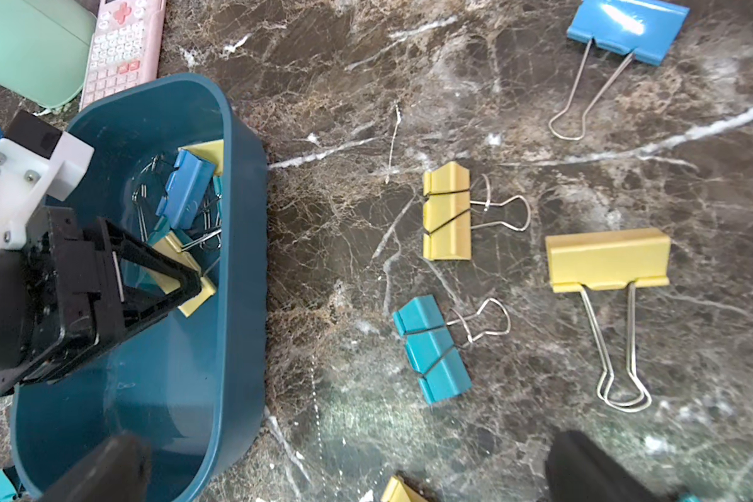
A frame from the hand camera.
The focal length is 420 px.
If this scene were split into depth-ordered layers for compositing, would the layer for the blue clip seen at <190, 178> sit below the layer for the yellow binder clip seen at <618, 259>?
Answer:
yes
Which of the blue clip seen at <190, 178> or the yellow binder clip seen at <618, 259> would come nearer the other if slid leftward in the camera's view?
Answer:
the yellow binder clip
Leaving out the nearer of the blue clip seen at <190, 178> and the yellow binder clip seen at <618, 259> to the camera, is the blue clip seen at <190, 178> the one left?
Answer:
yes
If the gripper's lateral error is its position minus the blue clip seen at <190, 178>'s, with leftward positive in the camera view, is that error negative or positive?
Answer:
negative
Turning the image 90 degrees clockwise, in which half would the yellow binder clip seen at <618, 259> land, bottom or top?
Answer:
bottom
